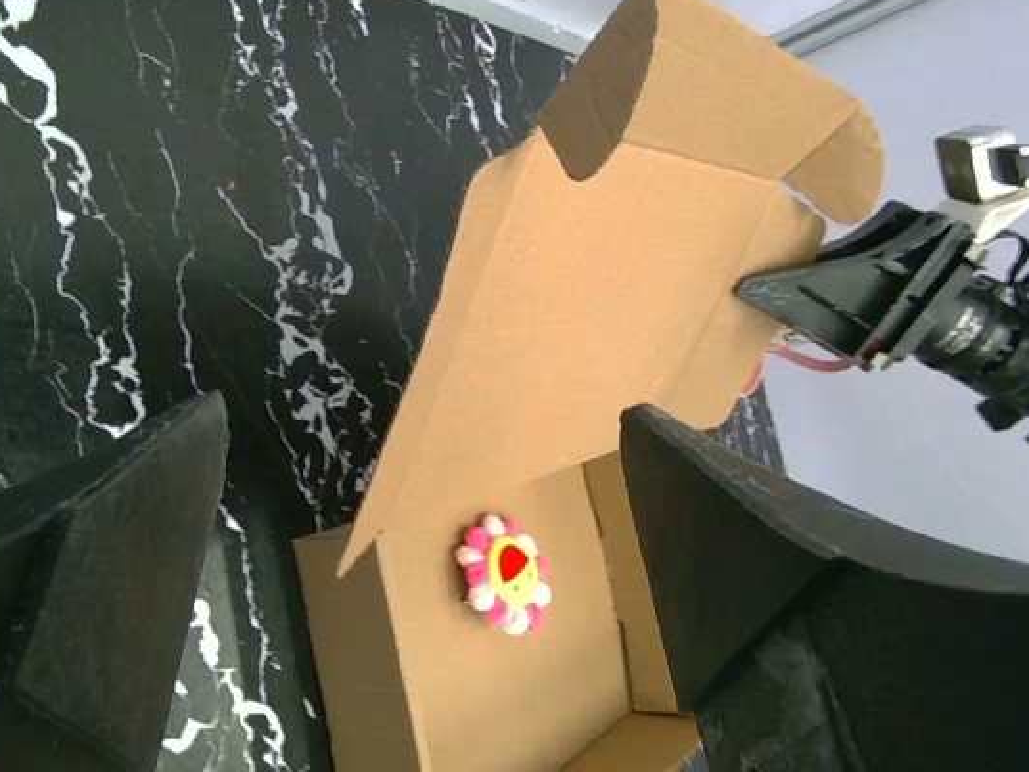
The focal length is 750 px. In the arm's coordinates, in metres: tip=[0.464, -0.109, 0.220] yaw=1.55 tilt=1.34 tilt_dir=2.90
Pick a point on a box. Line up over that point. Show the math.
Box: pixel (606, 240)
Where the gripper would land: (57, 509)
Gap right in the image ≈ 0.152 m
Gap up in the image ≈ 0.116 m
Image right, in the arm's axes = (cos(yaw), sin(yaw)) = (cos(1.55), sin(1.55)) = (0.021, 1.000)
Image up, in the arm's axes = (-sin(yaw), cos(yaw)) = (-1.000, 0.021)
Move = gap right * image right + gap up * image up = 0.152 * (0.021, 1.000) + 0.116 * (-1.000, 0.021) = (-0.113, 0.154) m
New position = tip + move = (0.464, -0.109) + (-0.113, 0.154) = (0.351, 0.045) m
Distance to move = sqrt((-0.113)^2 + 0.154^2) = 0.191 m
Lined up before moving (within 0.02 m)? 0.191 >= 0.02, so no
